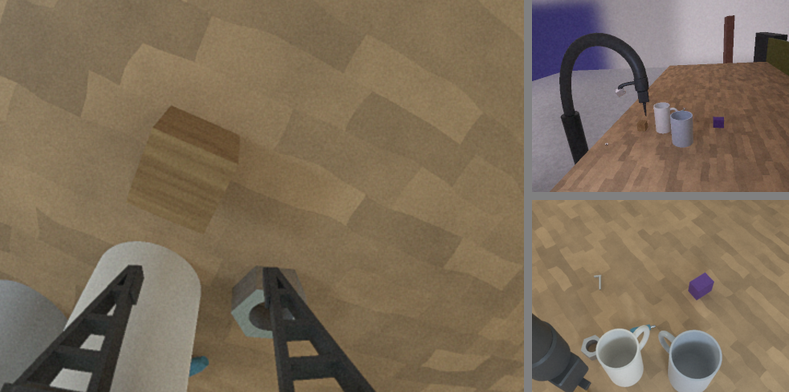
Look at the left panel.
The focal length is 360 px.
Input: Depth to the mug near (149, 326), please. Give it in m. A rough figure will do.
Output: Roughly 0.15 m from the viewpoint.
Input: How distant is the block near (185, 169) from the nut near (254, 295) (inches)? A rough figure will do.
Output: Looks like 3 in.
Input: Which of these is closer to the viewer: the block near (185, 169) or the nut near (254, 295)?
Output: The block is closer to the camera.
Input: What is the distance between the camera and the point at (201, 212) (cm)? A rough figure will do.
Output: Maybe 14 cm.
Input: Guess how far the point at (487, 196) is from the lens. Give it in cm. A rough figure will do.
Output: Somewhere near 19 cm.
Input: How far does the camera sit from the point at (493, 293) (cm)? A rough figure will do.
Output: I'd say 23 cm.
